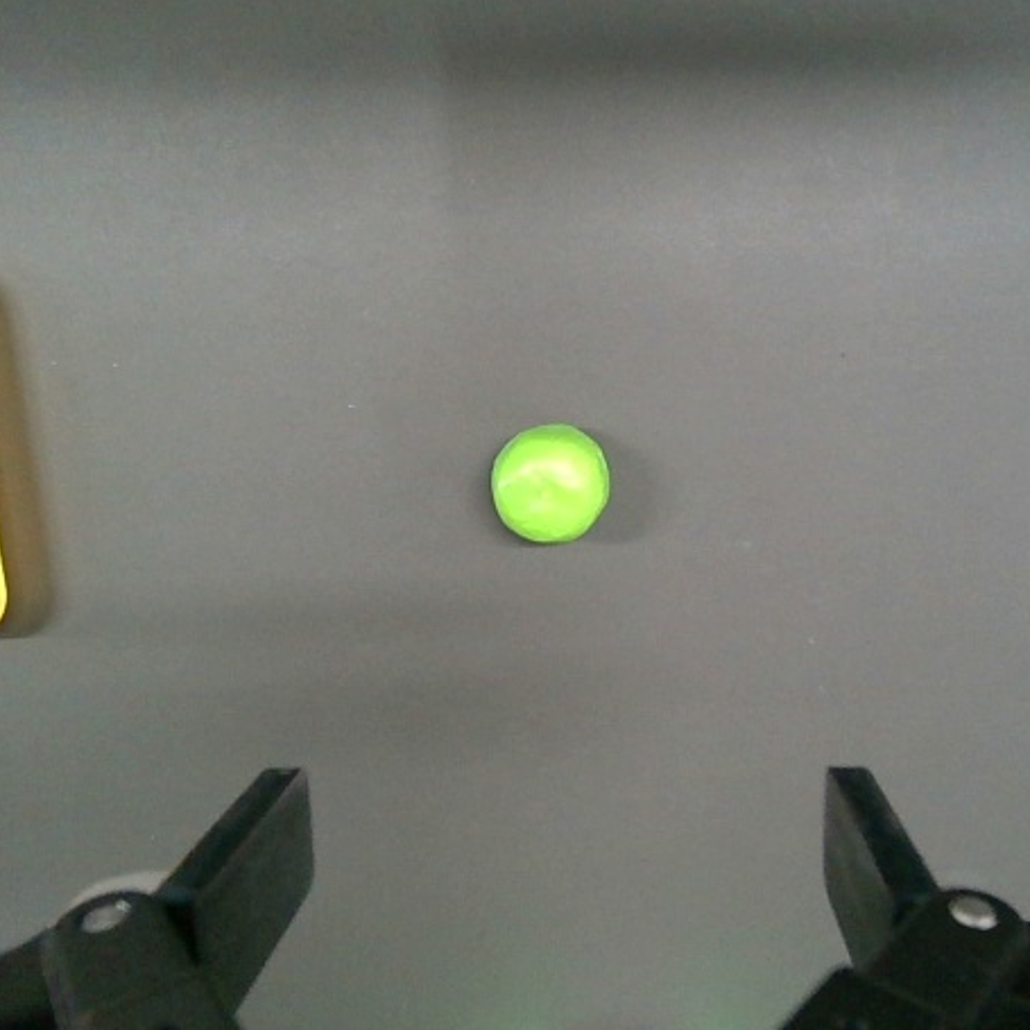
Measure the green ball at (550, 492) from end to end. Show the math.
Physical size ≈ 7.5 cm
Endpoints: (550, 424), (550, 542)
Apparent size = 542 − 424 = 118 px
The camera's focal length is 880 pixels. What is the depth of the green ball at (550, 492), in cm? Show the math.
Depth = focal length × physical size / apparent size = 880 × 7.5 / 118 = 55.9 cm
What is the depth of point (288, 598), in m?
0.631
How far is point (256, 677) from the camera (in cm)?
64.2
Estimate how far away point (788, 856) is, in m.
0.666
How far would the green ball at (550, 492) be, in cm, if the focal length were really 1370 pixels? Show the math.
Depth = focal length × physical size / apparent size = 1370 × 7.5 / 118 = 87.1 cm
